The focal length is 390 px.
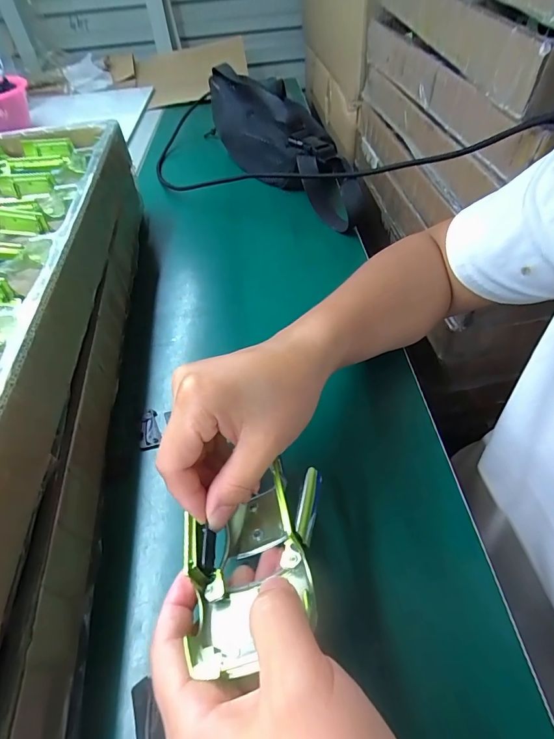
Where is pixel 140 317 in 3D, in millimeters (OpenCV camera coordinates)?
(-133, -50, 376)

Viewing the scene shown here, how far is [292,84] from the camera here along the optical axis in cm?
101.5

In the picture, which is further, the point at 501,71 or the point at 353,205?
the point at 353,205

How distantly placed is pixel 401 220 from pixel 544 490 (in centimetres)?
40.7

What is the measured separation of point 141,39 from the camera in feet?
3.504

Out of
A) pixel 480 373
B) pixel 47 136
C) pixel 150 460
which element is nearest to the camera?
pixel 150 460

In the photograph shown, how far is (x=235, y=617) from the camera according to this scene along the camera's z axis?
175 mm

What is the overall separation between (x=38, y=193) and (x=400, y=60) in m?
0.475

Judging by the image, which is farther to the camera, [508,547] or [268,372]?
[508,547]

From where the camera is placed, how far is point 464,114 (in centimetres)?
39.1

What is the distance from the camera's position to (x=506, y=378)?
49.2cm

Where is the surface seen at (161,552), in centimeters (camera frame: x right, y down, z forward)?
(-7.0, 11.0, 23.4)

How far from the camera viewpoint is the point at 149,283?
0.420 meters

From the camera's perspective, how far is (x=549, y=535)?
11.21 inches

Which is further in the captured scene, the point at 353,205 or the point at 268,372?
the point at 353,205

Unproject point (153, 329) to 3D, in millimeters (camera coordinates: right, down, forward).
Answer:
(-117, -38, 366)

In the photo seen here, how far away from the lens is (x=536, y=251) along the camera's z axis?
10.07 inches

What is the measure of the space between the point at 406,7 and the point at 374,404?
1.742 feet

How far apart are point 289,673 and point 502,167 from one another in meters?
0.406

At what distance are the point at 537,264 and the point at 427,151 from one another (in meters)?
0.273

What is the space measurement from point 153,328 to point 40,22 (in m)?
1.135

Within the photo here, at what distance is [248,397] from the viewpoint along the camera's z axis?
185 millimetres

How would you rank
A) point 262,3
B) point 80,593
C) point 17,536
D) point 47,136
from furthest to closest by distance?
1. point 262,3
2. point 47,136
3. point 80,593
4. point 17,536
